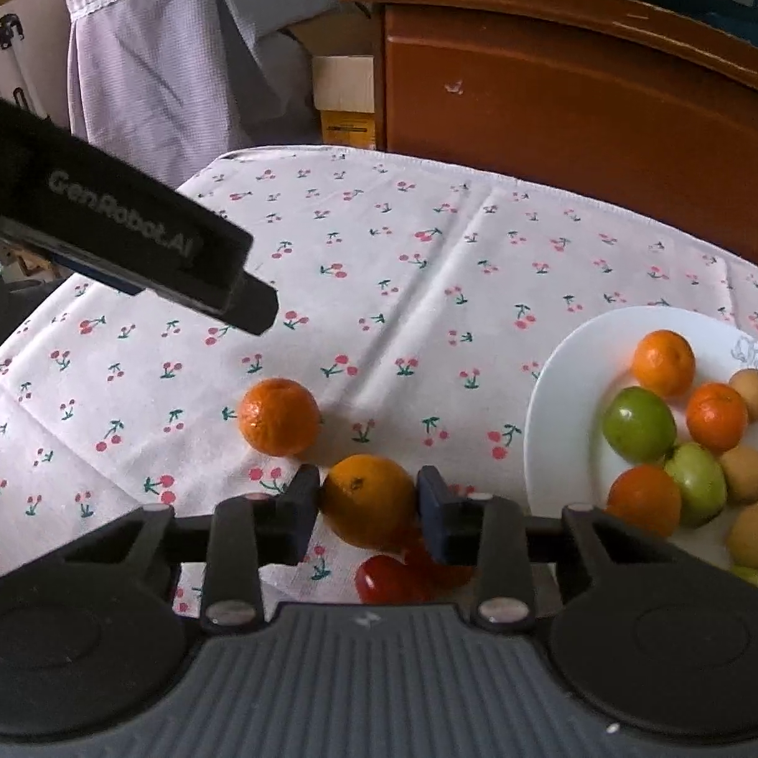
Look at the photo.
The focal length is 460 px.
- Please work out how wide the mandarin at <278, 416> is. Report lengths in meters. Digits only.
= 0.033
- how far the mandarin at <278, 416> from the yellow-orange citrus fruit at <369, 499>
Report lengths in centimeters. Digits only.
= 5.4
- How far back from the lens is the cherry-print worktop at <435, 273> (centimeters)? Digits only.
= 25.9
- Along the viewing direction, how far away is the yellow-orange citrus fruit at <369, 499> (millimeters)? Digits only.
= 134
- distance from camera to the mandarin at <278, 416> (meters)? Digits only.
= 0.171
